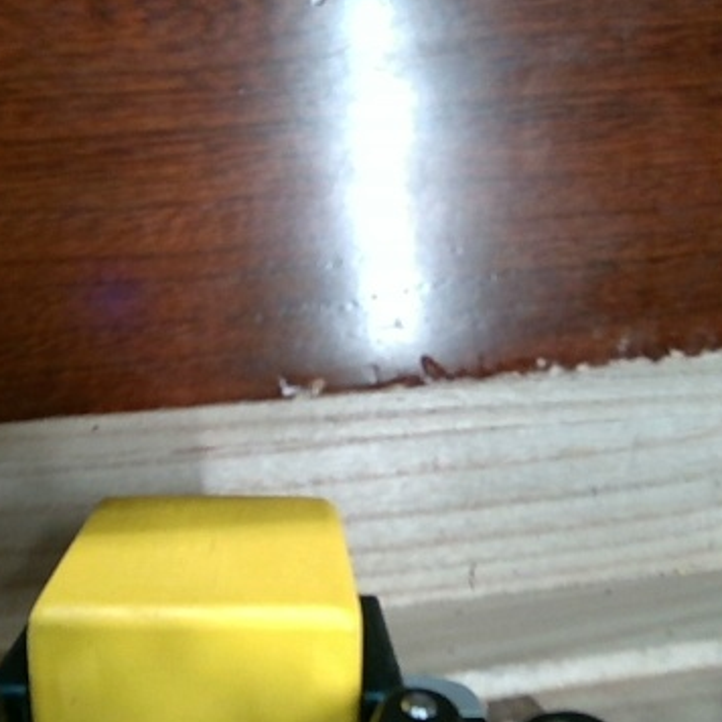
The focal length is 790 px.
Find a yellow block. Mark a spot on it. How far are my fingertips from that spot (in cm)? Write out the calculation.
Where the fingertips would meet: pixel (217, 637), depth: about 16.4 cm
Yellow block: pixel (197, 623), depth: about 11.9 cm
Ahead = object depth - fingertip depth = 11.9 - 16.4 = -4.5 cm
Right of the fingertips: about 0.0 cm
Down from the fingertips: about -1.8 cm
Total distance = sqrt(ahead^2 + right^2 + down^2) = sqrt((-4.5)^2 + 0.0^2 + (-1.8)^2) = 4.8 cm
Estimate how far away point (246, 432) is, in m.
0.235
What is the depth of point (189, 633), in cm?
11.9
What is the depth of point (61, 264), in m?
0.135
